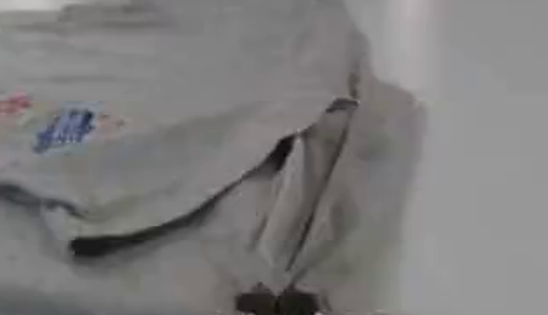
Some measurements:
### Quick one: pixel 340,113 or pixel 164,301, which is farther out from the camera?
Pixel 340,113.

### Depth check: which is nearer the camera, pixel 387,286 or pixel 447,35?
Pixel 387,286.

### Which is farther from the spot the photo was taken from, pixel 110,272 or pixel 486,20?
Pixel 486,20.

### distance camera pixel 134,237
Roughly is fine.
Approximately 27cm.

